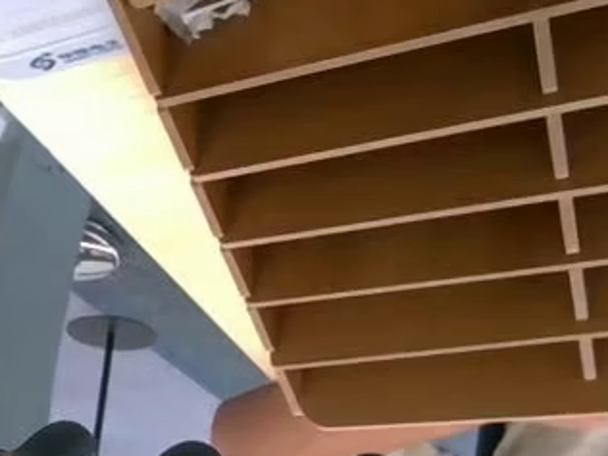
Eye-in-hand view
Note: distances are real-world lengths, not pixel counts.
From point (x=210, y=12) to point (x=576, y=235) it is 0.119 m.
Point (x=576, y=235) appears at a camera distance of 0.248 m.
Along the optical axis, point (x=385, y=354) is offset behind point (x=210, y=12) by 0.056 m.
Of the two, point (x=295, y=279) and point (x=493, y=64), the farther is point (x=295, y=279).
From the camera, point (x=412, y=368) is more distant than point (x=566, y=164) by 0.070 m.
